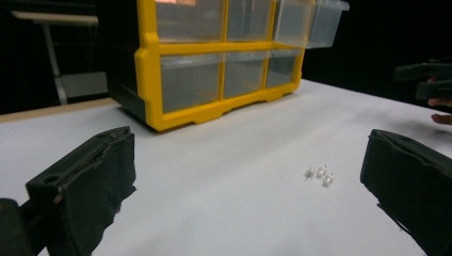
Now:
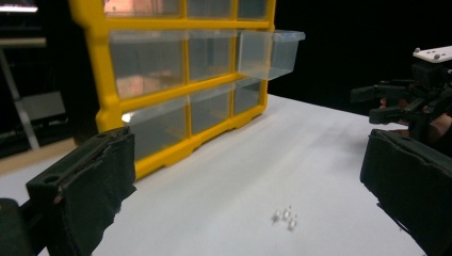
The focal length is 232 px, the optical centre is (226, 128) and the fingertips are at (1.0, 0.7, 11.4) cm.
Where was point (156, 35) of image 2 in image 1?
out of view
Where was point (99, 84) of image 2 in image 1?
[141, 19]
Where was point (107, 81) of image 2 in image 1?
[149, 17]
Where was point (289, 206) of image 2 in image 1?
[324, 165]
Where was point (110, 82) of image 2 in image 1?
[152, 19]
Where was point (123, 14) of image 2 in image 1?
out of view
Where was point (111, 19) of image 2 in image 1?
out of view
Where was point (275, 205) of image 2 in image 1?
[308, 165]
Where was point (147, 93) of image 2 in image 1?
[186, 41]
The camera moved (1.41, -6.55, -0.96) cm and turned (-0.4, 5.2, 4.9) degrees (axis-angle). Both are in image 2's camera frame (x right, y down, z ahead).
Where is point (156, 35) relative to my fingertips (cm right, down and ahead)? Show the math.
Same point in image 1: out of view, so can't triangulate
Depth by eye: about 30.0 cm
Right of the camera = (x - centre x) * depth / focal length = (156 - 226) * 30.0 / 232 = -9.1 cm
Down from the camera = (y - centre y) * depth / focal length = (35 - 128) * 30.0 / 232 = -12.0 cm
Offset = (right, down, depth) - fingertips = (-9.1, -12.0, 30.0) - (1.0, 0.7, 11.4) = (-10.1, -12.7, 18.6) cm
If I closed now, would that point be between the fingertips? no
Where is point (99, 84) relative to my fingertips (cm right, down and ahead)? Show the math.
Same point in image 1: (141, 19)
Lens distortion: small
Without the rotation = (141, 19) rotated by (0.4, -5.2, -4.9) degrees = (106, 21)
Disparity in y = 21 - 84 = -63 px
Pixels from centre = 21 - 128 = -107 px
Depth = (focal length * move down - pixels from centre * move ahead) / disparity = (232 * (-6.55) - (-107) * (-0.96)) / (-63) = (-1519.6 - 102.72) / (-63) = -1622.32 / (-63) = 25.8 cm
Right of the camera = (x - centre x) * depth / focal length = (99 - 226) * 25.8 / 232 = -14.1 cm
Down from the camera = (y - centre y) * depth / focal length = (84 - 128) * 25.8 / 232 = -4.9 cm
Offset = (right, down, depth) - fingertips = (-14.1, -4.9, 25.8) - (1.0, 0.7, 11.4) = (-15.1, -5.6, 14.4) cm
If I closed now, would that point be between the fingertips? no
